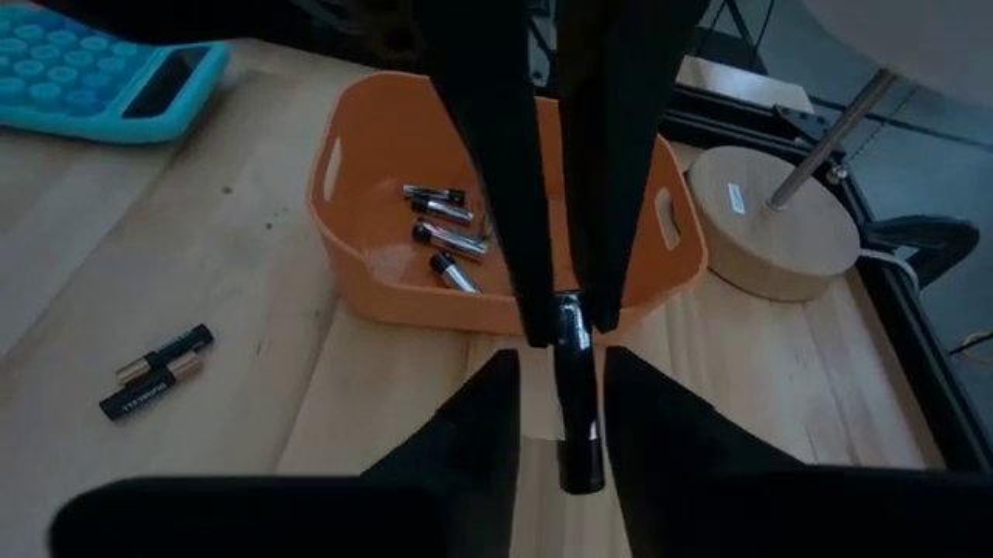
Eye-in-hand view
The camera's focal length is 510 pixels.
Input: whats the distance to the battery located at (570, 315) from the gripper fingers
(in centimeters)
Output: roughly 1.3 centimeters
